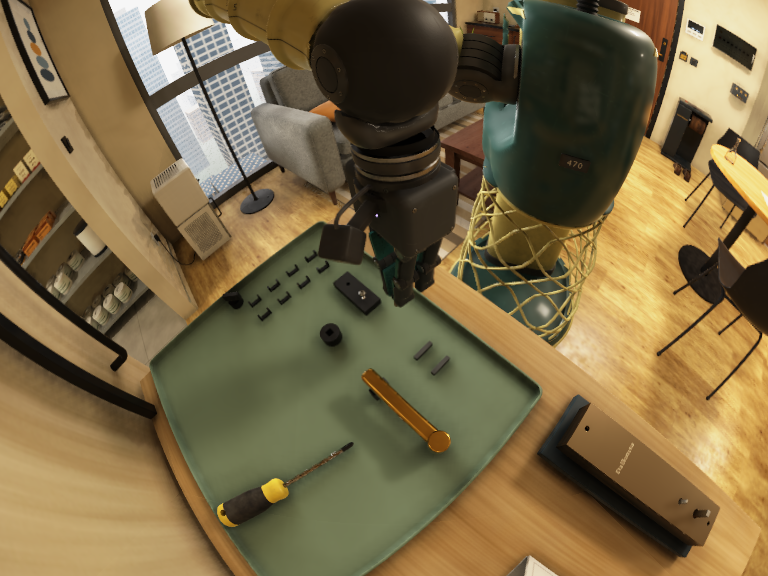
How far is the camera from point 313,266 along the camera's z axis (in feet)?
1.60

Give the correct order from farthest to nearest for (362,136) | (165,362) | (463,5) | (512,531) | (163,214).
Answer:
(463,5), (163,214), (165,362), (512,531), (362,136)

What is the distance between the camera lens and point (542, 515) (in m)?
0.24

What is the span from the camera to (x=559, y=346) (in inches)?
44.78

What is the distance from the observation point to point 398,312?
420 mm

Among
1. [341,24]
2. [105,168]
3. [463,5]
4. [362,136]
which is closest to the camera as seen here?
[341,24]

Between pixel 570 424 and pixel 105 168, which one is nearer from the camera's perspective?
pixel 570 424

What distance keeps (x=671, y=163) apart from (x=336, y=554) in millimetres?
3714

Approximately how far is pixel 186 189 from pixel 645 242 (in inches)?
109.76

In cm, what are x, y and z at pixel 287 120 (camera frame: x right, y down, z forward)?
(-53.7, -93.2, 143.4)

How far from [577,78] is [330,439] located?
2.116ft

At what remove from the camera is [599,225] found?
2.121ft

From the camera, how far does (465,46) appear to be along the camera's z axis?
42.9cm

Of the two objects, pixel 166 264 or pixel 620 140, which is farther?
pixel 166 264

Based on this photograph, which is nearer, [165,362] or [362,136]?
[362,136]

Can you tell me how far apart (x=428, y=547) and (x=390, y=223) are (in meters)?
0.34

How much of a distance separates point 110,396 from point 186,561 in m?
0.25

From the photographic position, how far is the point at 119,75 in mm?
954

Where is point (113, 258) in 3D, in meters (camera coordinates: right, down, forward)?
(-1.981, -0.216, 1.563)

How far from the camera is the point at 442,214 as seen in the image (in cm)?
21.6

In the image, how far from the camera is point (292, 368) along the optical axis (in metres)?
0.39

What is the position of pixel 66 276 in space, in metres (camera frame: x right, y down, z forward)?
(-1.927, -0.070, 1.087)

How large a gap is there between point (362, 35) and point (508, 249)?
106.7 centimetres
